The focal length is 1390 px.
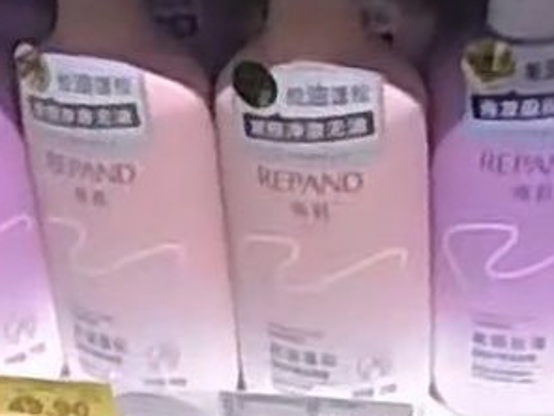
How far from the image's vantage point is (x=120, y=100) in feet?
1.886

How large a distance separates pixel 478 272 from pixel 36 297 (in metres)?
0.212

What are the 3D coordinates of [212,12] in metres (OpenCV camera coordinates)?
(-0.030, -0.092, 0.655)

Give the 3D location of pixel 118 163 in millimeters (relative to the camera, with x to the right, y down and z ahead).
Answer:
(-67, -19, 589)

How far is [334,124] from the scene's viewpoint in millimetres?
566

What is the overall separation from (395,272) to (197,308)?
91mm

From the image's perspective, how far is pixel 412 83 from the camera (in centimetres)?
56.7

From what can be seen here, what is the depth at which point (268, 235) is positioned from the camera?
59.8 cm

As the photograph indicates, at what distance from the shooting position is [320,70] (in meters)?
0.552

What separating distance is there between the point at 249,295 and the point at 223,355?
0.037m

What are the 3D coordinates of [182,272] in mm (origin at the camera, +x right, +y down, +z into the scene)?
(-42, 29, 619)

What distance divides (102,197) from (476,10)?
7.07 inches

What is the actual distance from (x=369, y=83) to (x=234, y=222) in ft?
0.298

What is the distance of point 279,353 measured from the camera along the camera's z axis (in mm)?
630

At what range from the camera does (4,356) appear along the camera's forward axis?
2.237ft

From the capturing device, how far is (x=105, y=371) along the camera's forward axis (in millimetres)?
658

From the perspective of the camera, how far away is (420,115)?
574 mm

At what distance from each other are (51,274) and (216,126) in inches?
5.05
